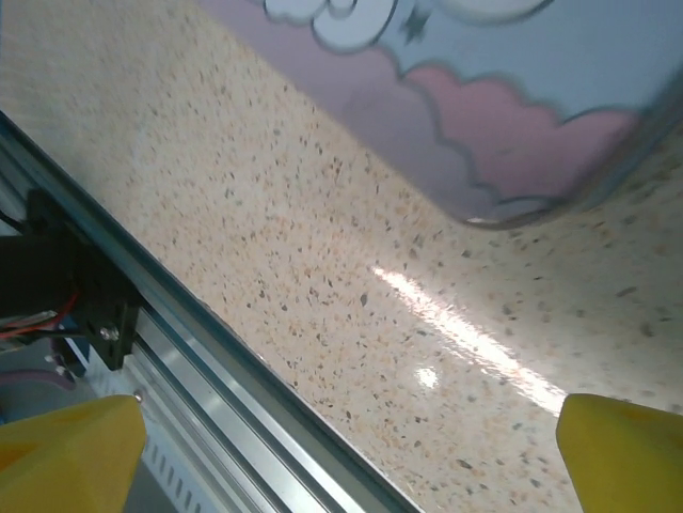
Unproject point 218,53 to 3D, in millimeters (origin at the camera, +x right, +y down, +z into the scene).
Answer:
(-66, -109, 219)

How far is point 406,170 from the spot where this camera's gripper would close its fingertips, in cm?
5.5

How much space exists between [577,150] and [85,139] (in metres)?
0.36

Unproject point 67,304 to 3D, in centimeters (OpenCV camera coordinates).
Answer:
(-22.0, 3.5, 33.1)

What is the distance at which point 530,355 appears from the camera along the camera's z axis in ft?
0.45

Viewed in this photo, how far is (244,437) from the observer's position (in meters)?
0.23

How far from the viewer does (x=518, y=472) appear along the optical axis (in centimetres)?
14.3

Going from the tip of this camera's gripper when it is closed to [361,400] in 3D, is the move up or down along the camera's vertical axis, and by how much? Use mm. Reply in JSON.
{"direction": "down", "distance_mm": 26}

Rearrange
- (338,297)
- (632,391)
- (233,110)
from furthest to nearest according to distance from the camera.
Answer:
(233,110)
(338,297)
(632,391)

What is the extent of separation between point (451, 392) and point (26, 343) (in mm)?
362

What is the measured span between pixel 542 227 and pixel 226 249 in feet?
0.52

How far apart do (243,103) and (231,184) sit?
0.137 feet

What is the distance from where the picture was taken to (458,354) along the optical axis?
15.2cm

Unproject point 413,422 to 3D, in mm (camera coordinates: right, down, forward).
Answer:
(28, 65, 166)

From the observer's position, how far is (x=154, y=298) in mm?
283

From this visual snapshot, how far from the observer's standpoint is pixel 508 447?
0.14 m

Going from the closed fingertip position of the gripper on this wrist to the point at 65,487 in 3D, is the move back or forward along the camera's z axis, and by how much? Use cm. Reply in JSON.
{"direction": "back", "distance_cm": 2.2}

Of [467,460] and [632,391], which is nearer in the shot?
[632,391]

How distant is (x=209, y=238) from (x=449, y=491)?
0.17m

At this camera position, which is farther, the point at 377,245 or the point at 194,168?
the point at 194,168

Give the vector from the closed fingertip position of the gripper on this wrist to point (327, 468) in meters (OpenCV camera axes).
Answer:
(-0.009, 0.064, 0.104)

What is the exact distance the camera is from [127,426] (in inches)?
3.51

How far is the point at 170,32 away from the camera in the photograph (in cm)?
24.4

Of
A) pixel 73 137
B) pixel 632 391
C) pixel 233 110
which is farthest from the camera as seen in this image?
pixel 73 137

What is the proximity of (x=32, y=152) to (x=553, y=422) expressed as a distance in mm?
483

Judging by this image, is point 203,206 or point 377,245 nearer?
point 377,245

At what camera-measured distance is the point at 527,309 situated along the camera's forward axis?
5.37 inches
